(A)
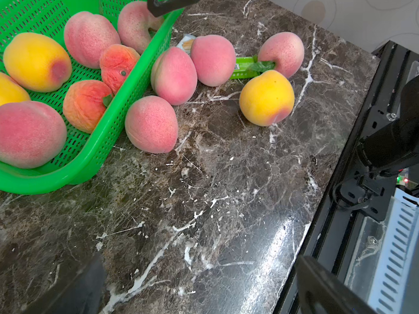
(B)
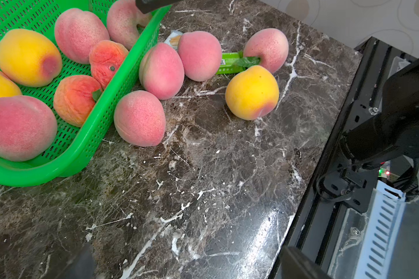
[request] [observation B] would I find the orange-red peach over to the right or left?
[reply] left
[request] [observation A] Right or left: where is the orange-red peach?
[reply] left
